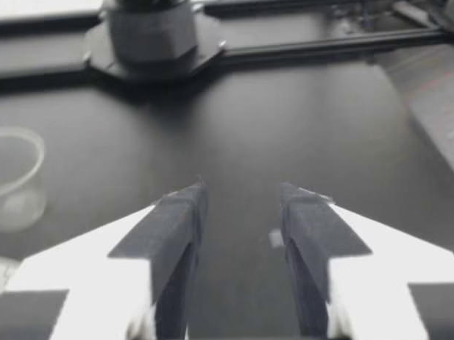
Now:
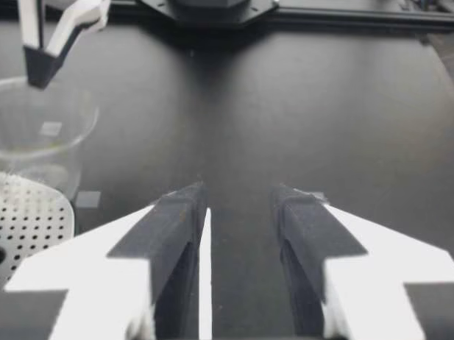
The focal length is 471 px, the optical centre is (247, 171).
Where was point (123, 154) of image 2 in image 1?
[88, 221]
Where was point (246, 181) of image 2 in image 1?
[213, 229]
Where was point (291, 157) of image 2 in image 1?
[255, 198]
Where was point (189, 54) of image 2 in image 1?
[144, 109]
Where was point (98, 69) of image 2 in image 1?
[56, 137]
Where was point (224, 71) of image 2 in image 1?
[180, 120]
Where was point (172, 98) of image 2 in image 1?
[131, 156]
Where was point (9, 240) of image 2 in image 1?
out of view
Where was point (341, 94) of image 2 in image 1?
[297, 127]
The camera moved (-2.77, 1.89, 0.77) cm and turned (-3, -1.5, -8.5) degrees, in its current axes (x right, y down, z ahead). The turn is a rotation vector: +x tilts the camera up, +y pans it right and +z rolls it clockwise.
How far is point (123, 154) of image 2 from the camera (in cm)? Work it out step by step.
Match in image 1: (88, 221)
Lens distortion: small
With the camera's turn undone = (88, 221) rotated by (3, 1.5, 8.5) degrees = (98, 173)
Disparity in x = 98 − 123 = -25 px
Pixels from centre = 98 − 247 = -149 px
Depth = (focal length × move right − pixels from centre × move ahead) / disparity = (471 × (-2.77) − (-149) × 0.77) / (-25) = (-1304.67 − (-114.73)) / (-25) = -1189.94 / (-25) = 47.6 cm
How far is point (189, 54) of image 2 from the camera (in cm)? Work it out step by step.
Match in image 1: (144, 109)
Lens distortion: small
With the camera's turn undone = (144, 109) rotated by (3, 1.5, 8.5) degrees = (168, 70)
Disparity in x = 168 − 189 = -21 px
Pixels from centre = 168 − 247 = -79 px
Depth = (focal length × move right − pixels from centre × move ahead) / disparity = (471 × (-2.77) − (-79) × 0.77) / (-21) = (-1304.67 − (-60.83)) / (-21) = -1243.84 / (-21) = 59.2 cm
